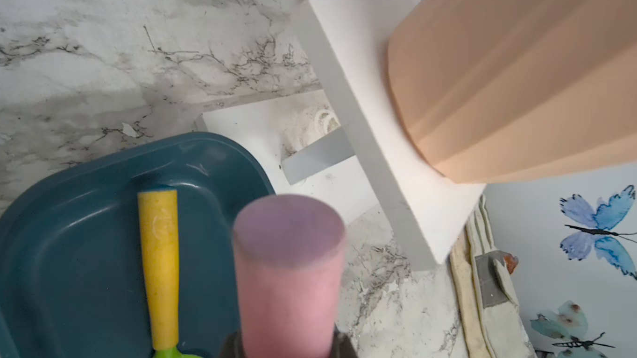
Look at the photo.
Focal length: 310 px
What's the yellow handle's width?
[a] 2.3 centimetres
[b] 3.5 centimetres

a

What is the longest dimension of the yellow handle?
[a] 10.0 centimetres
[b] 39.1 centimetres
[c] 19.8 centimetres

a

